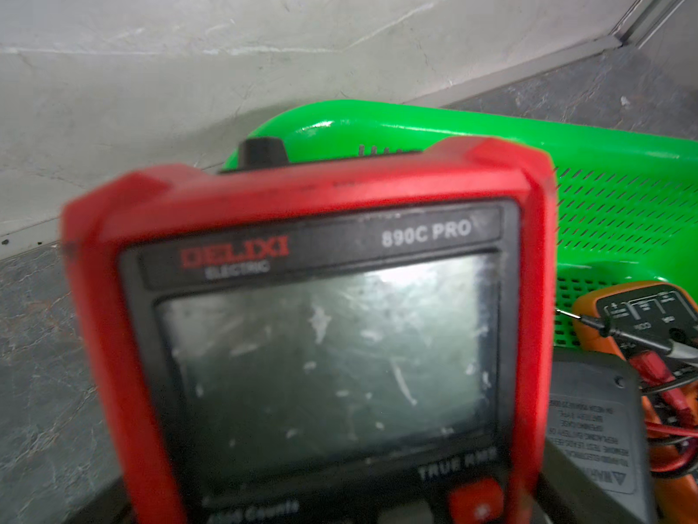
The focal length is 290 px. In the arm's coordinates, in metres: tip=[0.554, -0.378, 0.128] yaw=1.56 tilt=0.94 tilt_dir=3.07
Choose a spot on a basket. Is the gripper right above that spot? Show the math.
Basket: pixel (666, 204)
Spot straight below the gripper: (340, 412)
Gap right in the picture: about 0.217 m
Gap up in the picture: about 0.116 m
Picture right, in the arm's axes = (cos(yaw), sin(yaw)) = (cos(1.56), sin(1.56)) = (0.011, 1.000)
Picture up, in the arm's axes = (-sin(yaw), cos(yaw)) = (-1.000, 0.011)
Move = gap right * picture right + gap up * picture up = 0.217 * (0.011, 1.000) + 0.116 * (-1.000, 0.011) = (-0.114, 0.218) m
Goal = tip + move = (0.554, -0.378) + (-0.114, 0.218) = (0.440, -0.160) m
Length of the move = sqrt((-0.114)^2 + 0.218^2) = 0.246 m
Lined up (within 0.02 m)? 0.246 >= 0.02, so no
